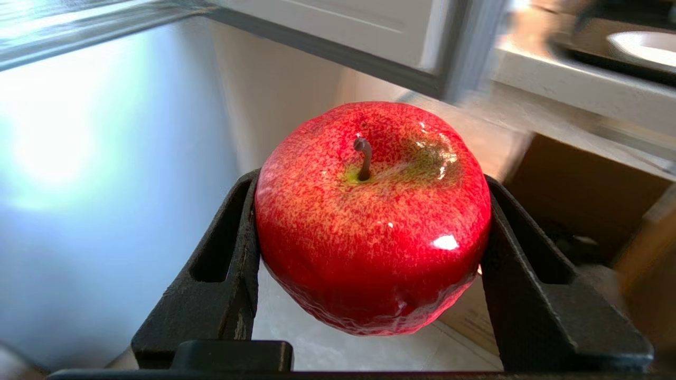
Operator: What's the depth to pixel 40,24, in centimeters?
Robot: 50.0 centimeters
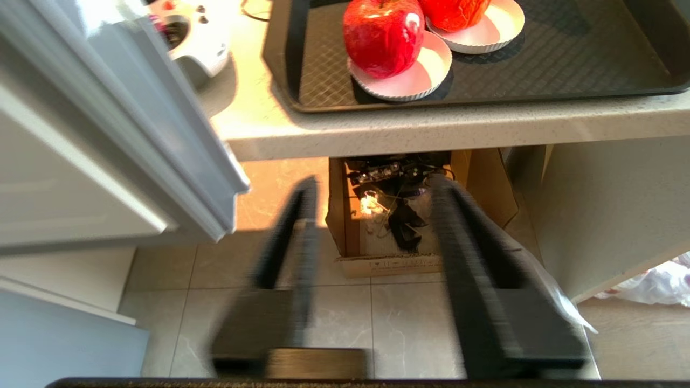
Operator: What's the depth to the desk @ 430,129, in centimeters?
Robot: 34.2 centimeters
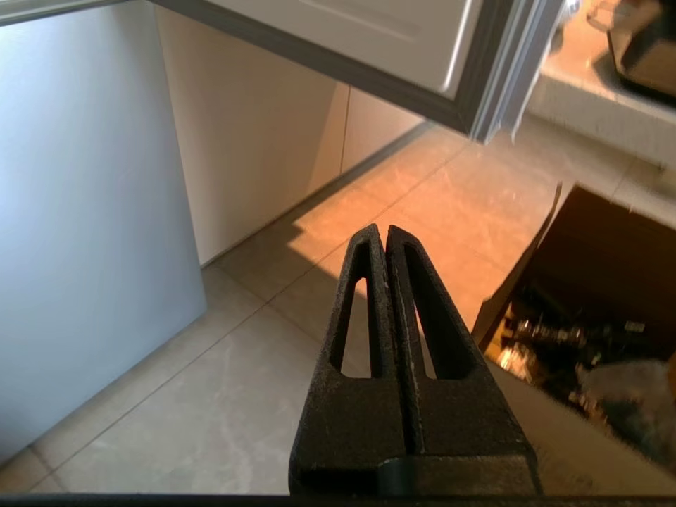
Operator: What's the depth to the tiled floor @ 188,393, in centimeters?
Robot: 104.7 centimeters
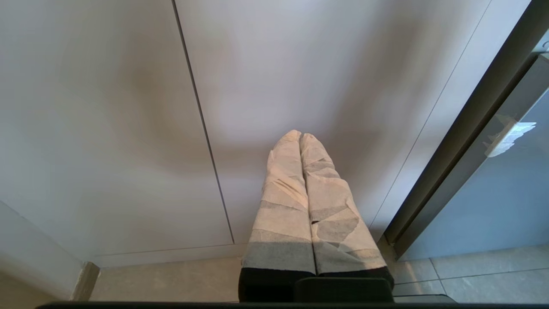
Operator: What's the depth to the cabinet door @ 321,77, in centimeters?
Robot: 46.3 centimeters
